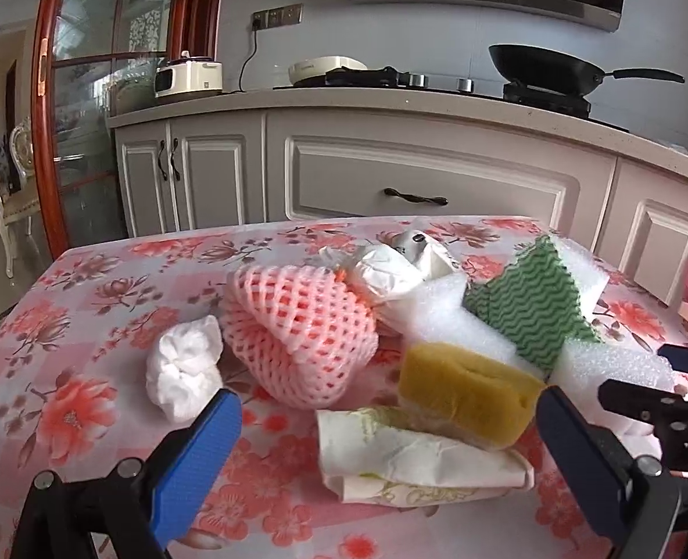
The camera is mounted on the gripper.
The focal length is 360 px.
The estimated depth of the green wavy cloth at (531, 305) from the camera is 0.226 meters.
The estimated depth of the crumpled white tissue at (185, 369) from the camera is 0.184 meters.
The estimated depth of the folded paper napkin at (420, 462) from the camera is 0.129 meters.
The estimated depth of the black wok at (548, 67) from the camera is 0.597 meters.
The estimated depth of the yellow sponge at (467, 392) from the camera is 0.139 meters.
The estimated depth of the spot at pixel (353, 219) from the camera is 0.515 meters.
